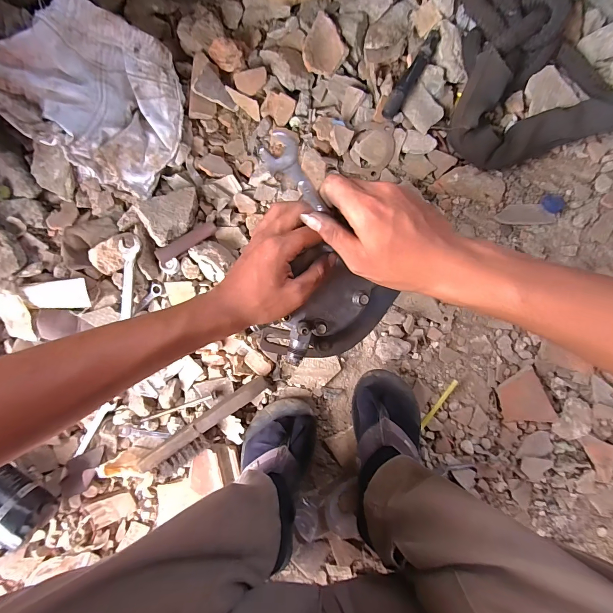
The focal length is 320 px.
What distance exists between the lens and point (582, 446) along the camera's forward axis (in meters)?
0.53

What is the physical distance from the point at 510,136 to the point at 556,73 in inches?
4.93

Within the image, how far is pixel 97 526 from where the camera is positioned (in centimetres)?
52.2

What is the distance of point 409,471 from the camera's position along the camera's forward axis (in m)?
0.40

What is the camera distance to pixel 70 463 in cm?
51.1

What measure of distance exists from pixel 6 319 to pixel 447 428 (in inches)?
28.40

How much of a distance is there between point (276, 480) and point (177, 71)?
646 mm

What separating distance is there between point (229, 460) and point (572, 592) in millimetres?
450

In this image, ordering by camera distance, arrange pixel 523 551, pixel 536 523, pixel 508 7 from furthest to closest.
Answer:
pixel 536 523 → pixel 508 7 → pixel 523 551

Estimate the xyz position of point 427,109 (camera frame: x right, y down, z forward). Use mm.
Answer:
(191, -310, 511)

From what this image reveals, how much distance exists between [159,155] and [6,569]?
707mm

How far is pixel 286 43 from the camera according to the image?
1.708ft

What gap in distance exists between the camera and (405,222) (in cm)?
24.1

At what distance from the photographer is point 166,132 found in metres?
0.51

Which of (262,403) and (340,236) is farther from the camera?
(262,403)

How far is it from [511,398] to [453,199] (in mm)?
338

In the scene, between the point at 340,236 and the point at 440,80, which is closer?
the point at 340,236

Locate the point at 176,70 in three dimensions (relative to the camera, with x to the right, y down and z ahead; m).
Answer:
(-0.209, -0.379, 0.520)

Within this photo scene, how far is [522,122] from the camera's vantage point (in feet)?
1.64

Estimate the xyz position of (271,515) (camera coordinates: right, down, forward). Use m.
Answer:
(-0.045, 0.268, 0.414)

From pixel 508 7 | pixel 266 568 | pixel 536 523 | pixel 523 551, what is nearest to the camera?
pixel 523 551

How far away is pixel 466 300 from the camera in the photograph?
0.775ft

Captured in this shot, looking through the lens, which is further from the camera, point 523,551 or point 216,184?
point 216,184
